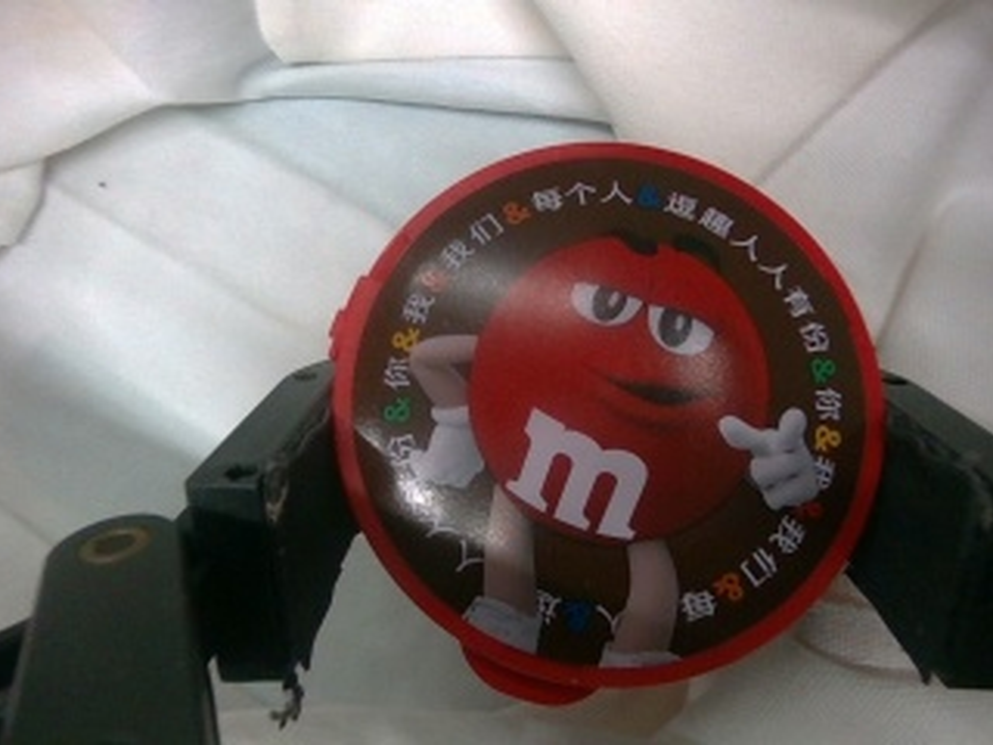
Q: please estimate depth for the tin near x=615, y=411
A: About 82 mm
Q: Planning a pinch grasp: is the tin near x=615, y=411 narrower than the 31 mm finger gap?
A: Nope
